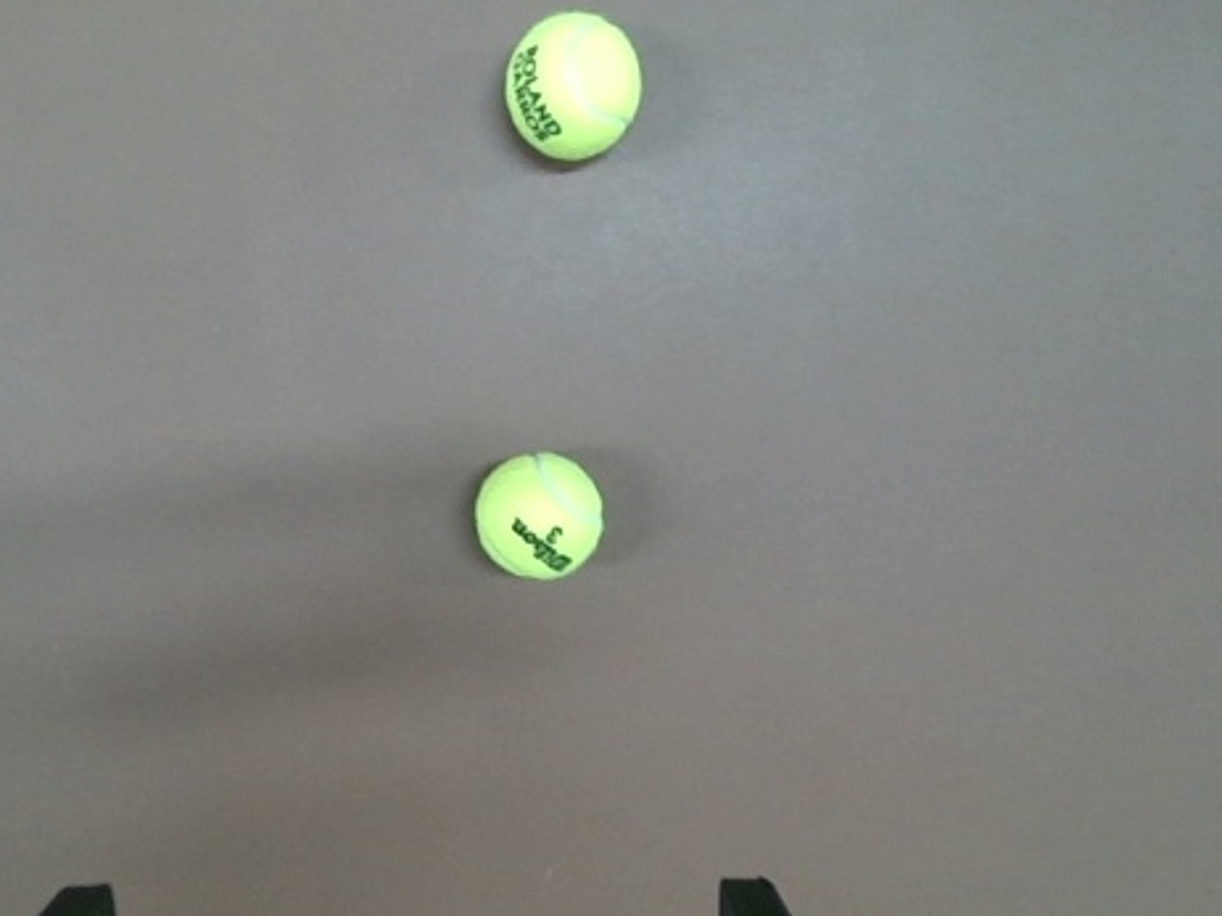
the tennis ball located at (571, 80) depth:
49 cm
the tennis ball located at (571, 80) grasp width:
7 cm
